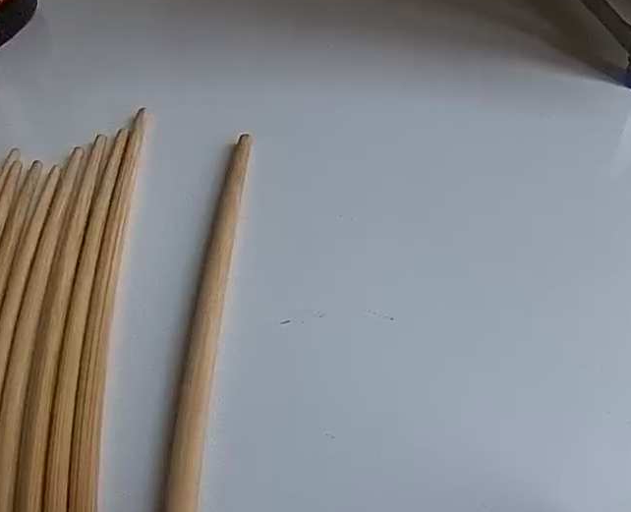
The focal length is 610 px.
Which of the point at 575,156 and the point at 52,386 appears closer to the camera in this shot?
the point at 52,386

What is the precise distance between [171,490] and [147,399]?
0.088 ft

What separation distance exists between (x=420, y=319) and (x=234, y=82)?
0.436 feet

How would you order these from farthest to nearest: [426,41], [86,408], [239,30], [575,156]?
[239,30] > [426,41] > [575,156] > [86,408]

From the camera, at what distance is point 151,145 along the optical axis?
21.1 cm

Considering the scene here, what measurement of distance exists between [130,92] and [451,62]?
129mm

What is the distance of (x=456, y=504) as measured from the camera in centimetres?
11.6

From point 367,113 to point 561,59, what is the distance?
0.292ft

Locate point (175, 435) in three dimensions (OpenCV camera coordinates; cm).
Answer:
(-3.3, 4.0, 13.2)

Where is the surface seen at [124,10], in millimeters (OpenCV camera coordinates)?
(-106, -139, 304)

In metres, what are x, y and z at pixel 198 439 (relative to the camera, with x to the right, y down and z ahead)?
(-0.027, 0.041, 0.131)

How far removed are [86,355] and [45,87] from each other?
168mm

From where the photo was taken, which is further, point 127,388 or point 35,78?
point 35,78

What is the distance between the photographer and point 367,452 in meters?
0.126

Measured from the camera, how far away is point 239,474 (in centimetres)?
12.7

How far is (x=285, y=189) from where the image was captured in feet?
0.608

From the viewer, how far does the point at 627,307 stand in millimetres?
144

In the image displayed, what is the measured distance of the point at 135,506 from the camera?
4.89 inches

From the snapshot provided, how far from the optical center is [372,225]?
6.74 inches

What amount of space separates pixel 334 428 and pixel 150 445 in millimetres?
44

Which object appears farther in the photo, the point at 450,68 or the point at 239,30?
the point at 239,30

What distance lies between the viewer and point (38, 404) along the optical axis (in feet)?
0.459

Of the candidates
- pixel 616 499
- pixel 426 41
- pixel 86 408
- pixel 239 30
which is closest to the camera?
pixel 616 499
